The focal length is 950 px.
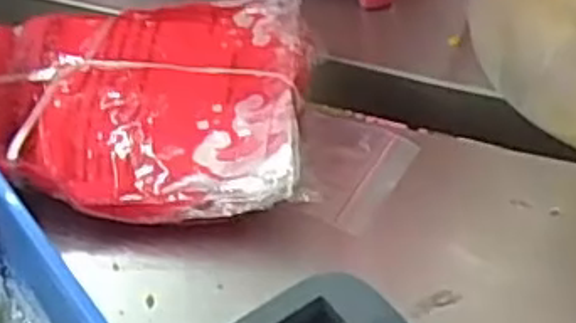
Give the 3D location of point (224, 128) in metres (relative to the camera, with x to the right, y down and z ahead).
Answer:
(-0.032, -0.017, 0.490)

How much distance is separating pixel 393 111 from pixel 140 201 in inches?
7.17

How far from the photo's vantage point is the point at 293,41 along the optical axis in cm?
52.1

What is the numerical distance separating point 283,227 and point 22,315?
0.439 feet

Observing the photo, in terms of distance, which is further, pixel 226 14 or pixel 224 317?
pixel 226 14

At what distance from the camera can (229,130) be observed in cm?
49.0

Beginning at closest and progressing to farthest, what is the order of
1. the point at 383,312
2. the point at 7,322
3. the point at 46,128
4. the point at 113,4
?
the point at 383,312 → the point at 7,322 → the point at 46,128 → the point at 113,4

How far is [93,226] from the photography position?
0.49m

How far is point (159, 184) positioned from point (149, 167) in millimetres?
11

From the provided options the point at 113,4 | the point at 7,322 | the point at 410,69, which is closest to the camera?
the point at 7,322

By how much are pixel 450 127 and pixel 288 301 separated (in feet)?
0.88

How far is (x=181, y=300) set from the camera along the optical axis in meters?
0.47

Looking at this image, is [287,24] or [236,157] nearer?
[236,157]

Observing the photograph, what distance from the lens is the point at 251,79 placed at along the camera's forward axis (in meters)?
0.50

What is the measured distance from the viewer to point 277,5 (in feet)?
1.77

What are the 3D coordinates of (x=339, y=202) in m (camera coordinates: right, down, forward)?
(0.027, 0.021, 0.493)

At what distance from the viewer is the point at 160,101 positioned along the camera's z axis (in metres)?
0.51

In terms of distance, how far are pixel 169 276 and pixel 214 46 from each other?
0.14 meters

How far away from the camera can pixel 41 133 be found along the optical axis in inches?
20.16

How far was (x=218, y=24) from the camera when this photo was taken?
1.799ft

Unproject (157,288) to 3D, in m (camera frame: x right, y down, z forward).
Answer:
(-0.064, 0.063, 0.473)

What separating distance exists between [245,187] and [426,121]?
160mm
